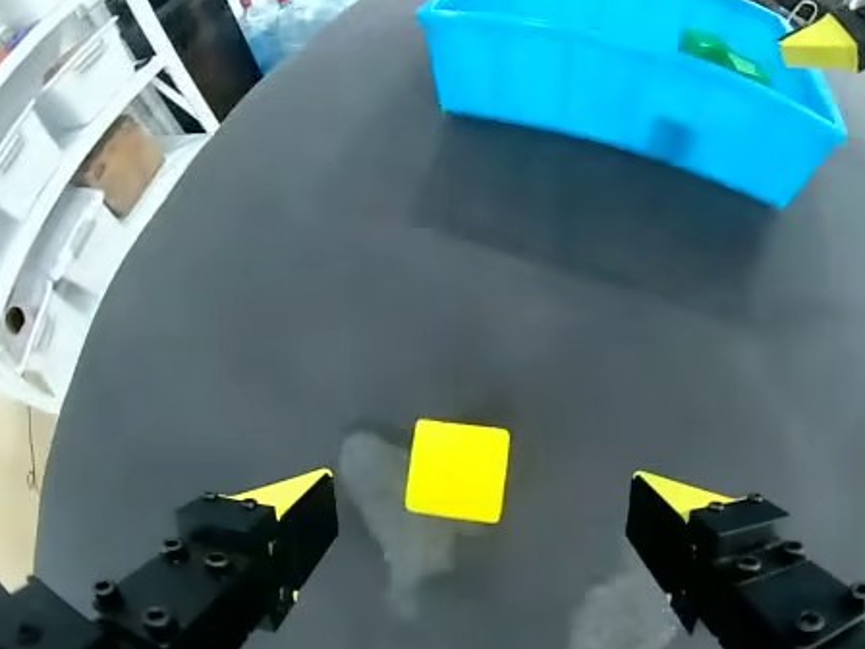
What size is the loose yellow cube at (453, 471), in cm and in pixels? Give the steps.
Actual size ≈ 3.2 cm
Opposite edges: (407, 466), (507, 477)
Apparent size = sqrt((507 - 407)^2 + (477 - 466)^2) = 101 px
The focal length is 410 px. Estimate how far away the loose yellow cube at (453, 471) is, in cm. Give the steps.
Depth = focal length * actual size / apparent size = 410 * 3.2 / 101 = 13.0 cm
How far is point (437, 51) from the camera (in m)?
0.177
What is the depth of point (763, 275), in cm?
17.7
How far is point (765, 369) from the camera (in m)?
0.158
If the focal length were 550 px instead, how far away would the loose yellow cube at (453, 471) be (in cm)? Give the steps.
Depth = focal length * actual size / apparent size = 550 * 3.2 / 101 = 17.4 cm
